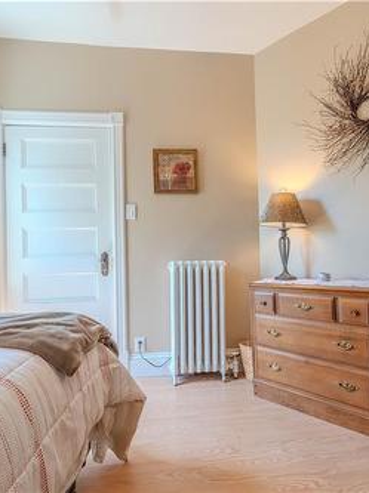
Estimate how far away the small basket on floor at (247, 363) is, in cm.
297.5
